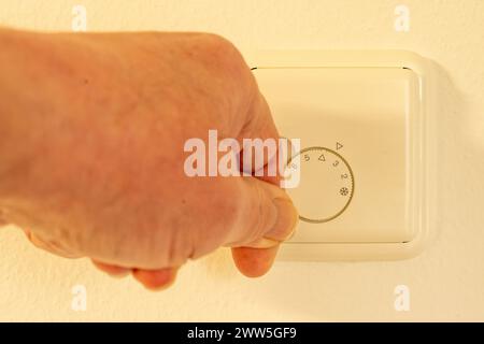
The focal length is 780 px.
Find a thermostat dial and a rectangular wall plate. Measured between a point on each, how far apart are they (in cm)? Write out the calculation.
Thermostat dial: pixel (322, 184), depth ≈ 30.6 cm
Rectangular wall plate: pixel (356, 149), depth ≈ 30.3 cm
Gap across the image ≈ 1.9 cm
Depth gap = 30.6 - 30.3 = 0.3 cm
Straight-line distance = sqrt(gap across the image^2 + depth gap^2) = sqrt(1.9^2 + 0.3^2) = 1.9 cm
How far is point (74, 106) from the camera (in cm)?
19.1
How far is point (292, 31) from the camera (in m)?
0.306
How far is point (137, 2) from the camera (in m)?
0.308
